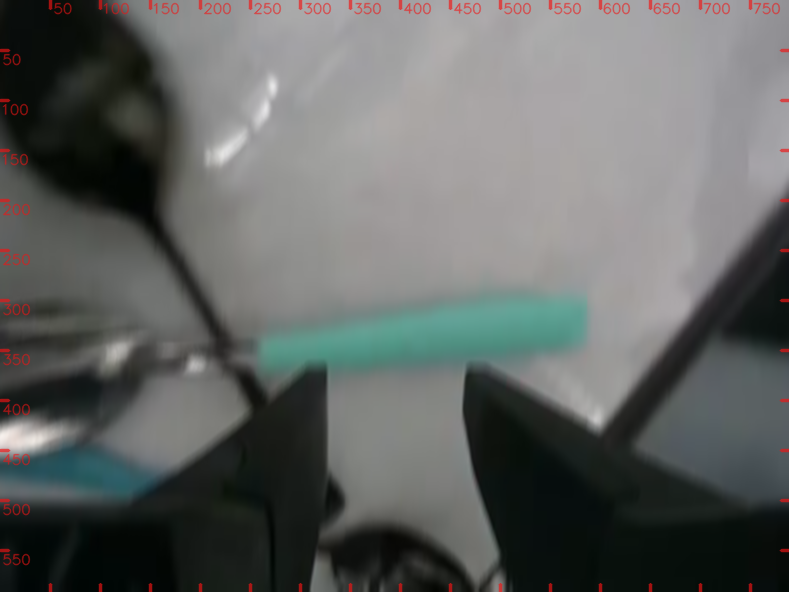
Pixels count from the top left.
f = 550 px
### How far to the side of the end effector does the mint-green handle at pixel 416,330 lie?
I'd say 1 cm right.

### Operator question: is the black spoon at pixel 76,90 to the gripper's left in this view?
Yes

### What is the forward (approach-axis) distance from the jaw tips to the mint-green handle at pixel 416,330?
That'd be 7 cm.

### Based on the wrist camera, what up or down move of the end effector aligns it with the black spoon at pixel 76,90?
Shift 6 cm up to line up.

